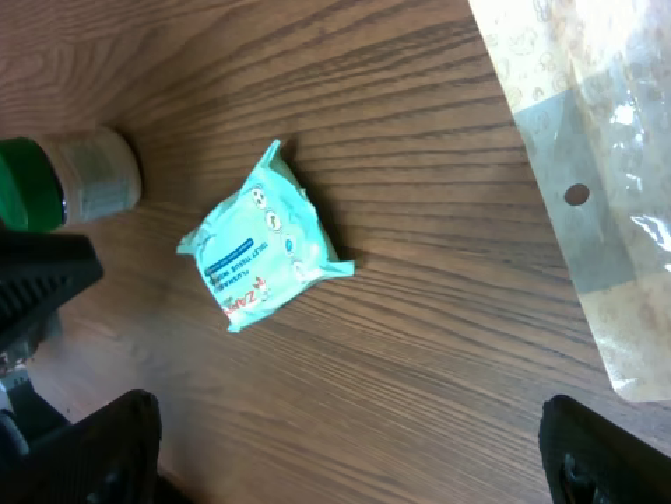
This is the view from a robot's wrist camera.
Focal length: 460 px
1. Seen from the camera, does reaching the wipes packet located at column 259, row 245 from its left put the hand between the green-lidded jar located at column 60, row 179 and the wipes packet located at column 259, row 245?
Yes
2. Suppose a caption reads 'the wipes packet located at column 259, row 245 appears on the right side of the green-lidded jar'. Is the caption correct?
Yes
